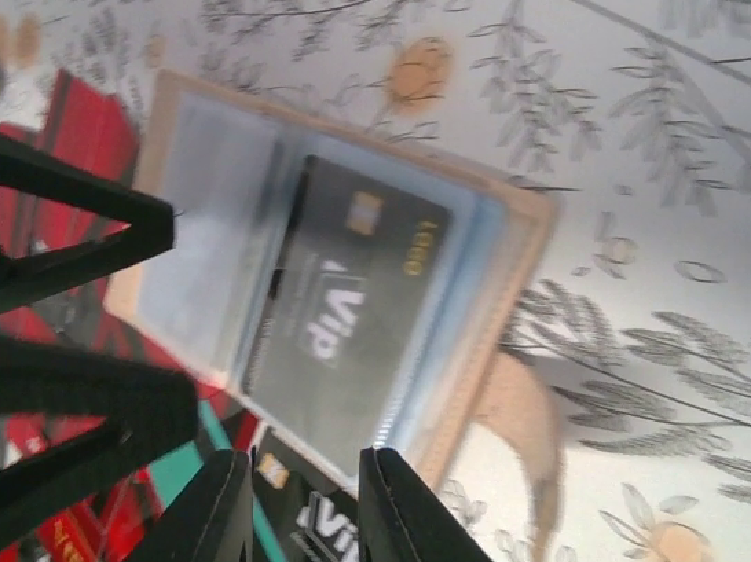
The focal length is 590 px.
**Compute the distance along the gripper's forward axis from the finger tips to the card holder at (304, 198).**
Roughly 105 mm.

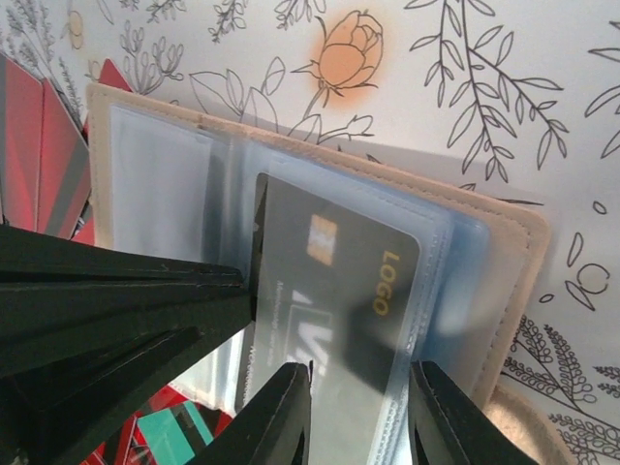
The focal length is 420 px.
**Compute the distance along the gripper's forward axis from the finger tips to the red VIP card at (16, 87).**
Roughly 129 mm.

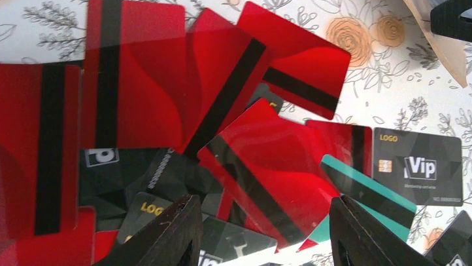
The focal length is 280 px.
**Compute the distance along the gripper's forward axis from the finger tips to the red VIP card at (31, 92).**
Roughly 61 mm.

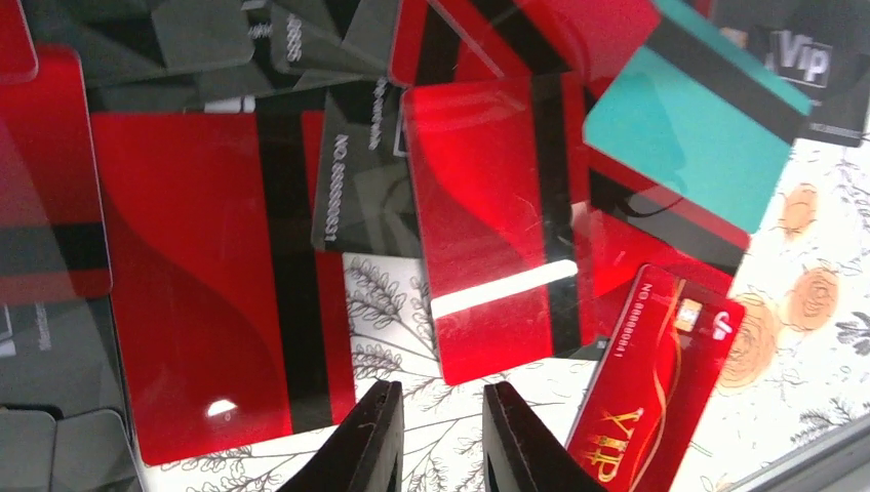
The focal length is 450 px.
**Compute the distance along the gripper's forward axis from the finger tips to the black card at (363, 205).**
Roughly 39 mm.

